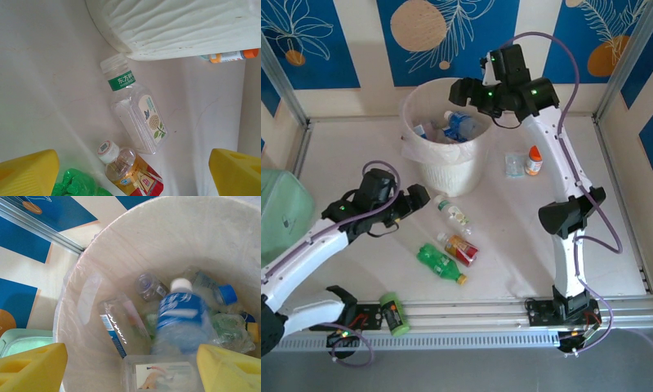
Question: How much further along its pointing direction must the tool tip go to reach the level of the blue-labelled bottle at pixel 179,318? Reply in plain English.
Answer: 9.1cm in the pointing direction.

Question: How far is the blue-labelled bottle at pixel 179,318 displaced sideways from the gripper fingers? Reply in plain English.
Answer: Close to 5.8cm to the right.

